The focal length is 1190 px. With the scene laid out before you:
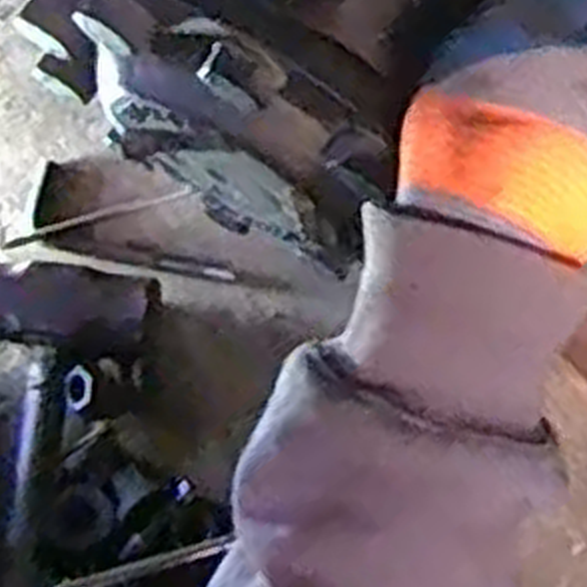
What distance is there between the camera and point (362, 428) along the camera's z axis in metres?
0.344

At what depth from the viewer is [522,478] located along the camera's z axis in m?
0.347

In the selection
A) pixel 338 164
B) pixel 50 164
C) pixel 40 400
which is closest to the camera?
pixel 338 164

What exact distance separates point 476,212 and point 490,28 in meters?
0.054

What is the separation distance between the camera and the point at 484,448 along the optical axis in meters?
0.335

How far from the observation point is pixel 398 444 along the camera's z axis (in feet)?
1.115

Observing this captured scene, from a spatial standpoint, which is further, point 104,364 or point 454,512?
point 104,364

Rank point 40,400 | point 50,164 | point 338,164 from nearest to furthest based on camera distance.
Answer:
point 338,164 < point 40,400 < point 50,164

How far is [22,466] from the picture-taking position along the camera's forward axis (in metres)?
0.942

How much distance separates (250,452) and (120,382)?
0.592m

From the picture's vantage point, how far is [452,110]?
340 mm

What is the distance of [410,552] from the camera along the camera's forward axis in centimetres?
34.5

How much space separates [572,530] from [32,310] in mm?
461

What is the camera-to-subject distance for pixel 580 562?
0.970 meters

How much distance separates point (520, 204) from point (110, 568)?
676mm

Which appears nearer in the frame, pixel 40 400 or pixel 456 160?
pixel 456 160

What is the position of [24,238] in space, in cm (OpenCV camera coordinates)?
(-22.7, -4.7, 101.6)

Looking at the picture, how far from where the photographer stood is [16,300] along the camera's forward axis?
953 mm

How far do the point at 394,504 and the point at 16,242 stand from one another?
72.8 cm

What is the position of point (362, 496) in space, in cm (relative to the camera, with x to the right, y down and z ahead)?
(2.0, 5.8, 34.7)

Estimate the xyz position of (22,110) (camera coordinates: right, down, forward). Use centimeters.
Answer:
(-23.8, -16.1, 105.0)

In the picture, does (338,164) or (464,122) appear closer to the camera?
(464,122)

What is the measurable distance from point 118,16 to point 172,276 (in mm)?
597
